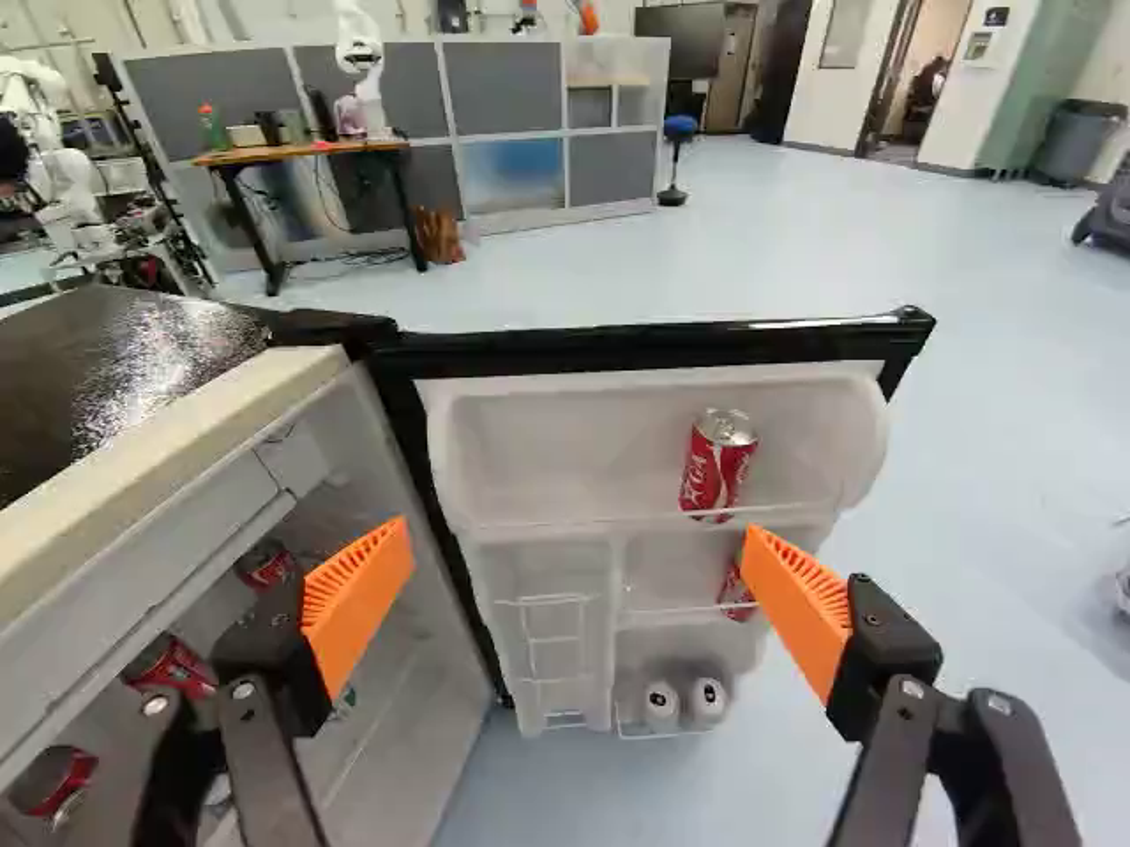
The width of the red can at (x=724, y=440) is fifty-one millimetres.
